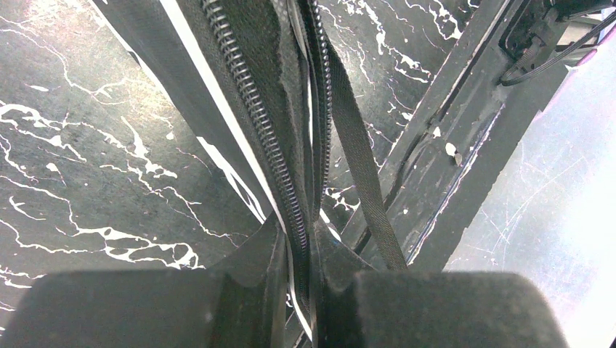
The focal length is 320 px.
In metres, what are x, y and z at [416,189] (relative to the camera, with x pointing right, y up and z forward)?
(0.133, -0.014, 0.365)

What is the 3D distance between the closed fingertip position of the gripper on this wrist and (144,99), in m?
0.184

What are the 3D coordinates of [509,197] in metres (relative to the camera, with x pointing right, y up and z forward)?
(0.274, -0.027, 0.413)

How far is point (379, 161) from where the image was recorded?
1.113 ft

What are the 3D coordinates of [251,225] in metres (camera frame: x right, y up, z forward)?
(-0.049, -0.046, 0.306)

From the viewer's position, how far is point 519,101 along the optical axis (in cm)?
38.6

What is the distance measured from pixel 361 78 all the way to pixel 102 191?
10.06 inches

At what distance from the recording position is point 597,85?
42.7 cm

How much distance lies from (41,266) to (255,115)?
0.280 meters

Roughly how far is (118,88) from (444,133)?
331 millimetres

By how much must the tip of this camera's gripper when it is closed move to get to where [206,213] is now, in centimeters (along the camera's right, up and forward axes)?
(-8.5, -1.6, 14.0)

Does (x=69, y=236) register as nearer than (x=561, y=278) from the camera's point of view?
Yes

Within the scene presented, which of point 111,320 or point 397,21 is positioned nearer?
point 111,320

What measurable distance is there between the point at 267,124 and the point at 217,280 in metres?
0.051

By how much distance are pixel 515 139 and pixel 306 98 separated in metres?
0.404

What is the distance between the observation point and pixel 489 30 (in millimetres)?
353

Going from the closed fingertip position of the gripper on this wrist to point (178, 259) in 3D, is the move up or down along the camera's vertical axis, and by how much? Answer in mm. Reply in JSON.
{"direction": "down", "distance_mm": 58}

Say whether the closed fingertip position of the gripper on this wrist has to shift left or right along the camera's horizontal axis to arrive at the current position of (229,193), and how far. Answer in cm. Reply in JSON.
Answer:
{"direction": "left", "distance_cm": 6.5}

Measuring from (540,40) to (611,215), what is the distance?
32.9cm

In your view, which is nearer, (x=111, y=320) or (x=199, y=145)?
(x=111, y=320)

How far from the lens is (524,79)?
0.372 metres

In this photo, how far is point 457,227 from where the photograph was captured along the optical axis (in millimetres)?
392

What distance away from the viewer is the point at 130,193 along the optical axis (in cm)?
26.5

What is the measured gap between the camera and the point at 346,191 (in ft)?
1.088

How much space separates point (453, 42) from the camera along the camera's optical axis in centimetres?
34.0

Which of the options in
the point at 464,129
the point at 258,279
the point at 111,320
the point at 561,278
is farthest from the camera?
the point at 561,278

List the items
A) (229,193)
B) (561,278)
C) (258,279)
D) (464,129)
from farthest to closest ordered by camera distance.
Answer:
(561,278), (464,129), (229,193), (258,279)
